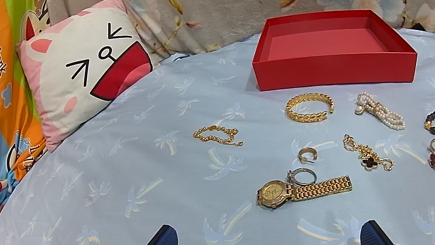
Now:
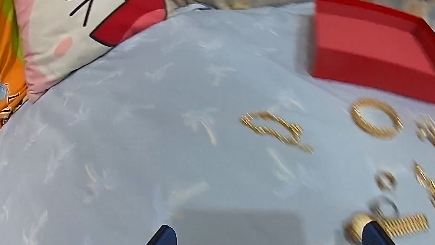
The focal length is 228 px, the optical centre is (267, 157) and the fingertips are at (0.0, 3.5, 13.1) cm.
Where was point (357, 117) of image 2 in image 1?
[290, 111]
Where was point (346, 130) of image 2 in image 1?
[280, 124]
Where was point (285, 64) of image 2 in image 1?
[238, 86]
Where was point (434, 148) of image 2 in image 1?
[375, 118]
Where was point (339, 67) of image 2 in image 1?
[277, 75]
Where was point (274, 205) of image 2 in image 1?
[204, 186]
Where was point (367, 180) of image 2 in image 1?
[290, 157]
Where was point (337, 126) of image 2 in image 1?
[271, 123]
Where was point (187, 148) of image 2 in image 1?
[154, 160]
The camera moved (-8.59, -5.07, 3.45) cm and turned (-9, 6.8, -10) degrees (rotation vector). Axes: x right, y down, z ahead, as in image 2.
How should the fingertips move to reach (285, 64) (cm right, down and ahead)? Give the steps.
Match in image 1: (238, 86)
Lens distortion: small
Without the rotation = (238, 86) rotated by (9, -6.8, 10) degrees = (224, 36)
Shift in x = 224 - 285 = -61 px
Pixels from centre = 224 - 267 = -43 px
Depth = (focal length · move right - pixels from centre · move ahead) / shift = (228 · (-8.59) - (-43) · 3.45) / (-61) = (-1958.52 - (-148.35)) / (-61) = -1810.17 / (-61) = 29.7 cm
Right of the camera ≈ 2.6 cm
Down from the camera ≈ -13.0 cm
Offset = (right, down, depth) - fingertips = (2.6, -13.0, 29.7) - (0.0, 3.5, 13.1) = (2.6, -16.5, 16.6) cm
Between the fingers? no
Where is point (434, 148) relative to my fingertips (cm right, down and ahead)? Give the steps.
Match in image 1: (375, 118)
Lens distortion: too large to triangulate
Depth ≈ 20.7 cm
Right of the camera ≈ 18.9 cm
Down from the camera ≈ -1.0 cm
Offset = (right, down, depth) - fingertips = (18.9, -1.0, 20.7) - (0.0, 3.5, 13.1) = (18.9, -4.5, 7.6) cm
Between the fingers? no
